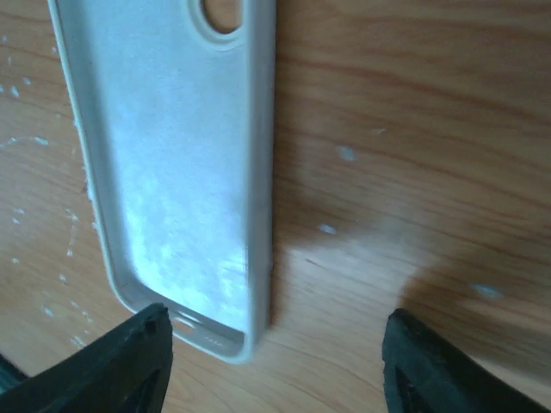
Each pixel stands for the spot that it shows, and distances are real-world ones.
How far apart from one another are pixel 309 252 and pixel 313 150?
0.107 feet

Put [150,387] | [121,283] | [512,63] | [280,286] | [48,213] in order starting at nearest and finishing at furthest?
1. [512,63]
2. [150,387]
3. [280,286]
4. [121,283]
5. [48,213]

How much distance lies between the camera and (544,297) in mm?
77

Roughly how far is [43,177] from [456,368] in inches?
7.65

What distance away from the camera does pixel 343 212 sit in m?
0.094

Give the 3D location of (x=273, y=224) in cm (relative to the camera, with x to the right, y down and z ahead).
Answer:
(-0.1, 0.6, 10.8)

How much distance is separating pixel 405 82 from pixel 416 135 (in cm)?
1.2

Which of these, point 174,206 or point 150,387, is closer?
point 150,387

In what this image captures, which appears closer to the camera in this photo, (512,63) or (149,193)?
(512,63)

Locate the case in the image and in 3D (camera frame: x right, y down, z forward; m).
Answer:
(172, 172), at (-0.037, -0.012, 0.122)

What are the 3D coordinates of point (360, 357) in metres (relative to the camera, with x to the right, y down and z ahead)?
(0.028, 0.050, 0.110)

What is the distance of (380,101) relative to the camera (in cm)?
7.9

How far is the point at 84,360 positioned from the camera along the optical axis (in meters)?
0.064

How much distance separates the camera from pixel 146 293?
0.507 ft

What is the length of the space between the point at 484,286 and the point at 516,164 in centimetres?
3.1

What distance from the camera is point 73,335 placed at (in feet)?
0.761

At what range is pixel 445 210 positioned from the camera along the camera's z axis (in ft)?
0.264

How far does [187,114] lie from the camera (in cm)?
10.8
